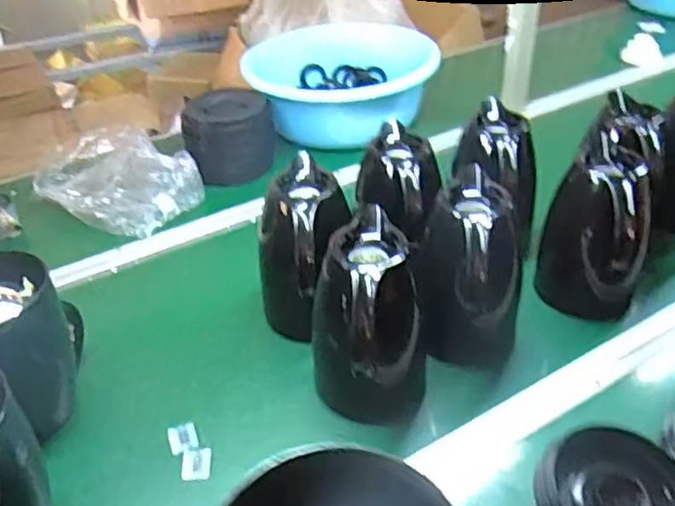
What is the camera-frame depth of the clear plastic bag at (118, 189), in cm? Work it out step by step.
Opposite edges: (32, 183), (203, 183)
Physical span across the view ≈ 29.0 cm
Span in pixels = 203 − 32 = 171 px
Focal length ≈ 650 px
Depth = focal length × physical span / span in pixels = 650 × 29.0 / 171 = 110.2 cm
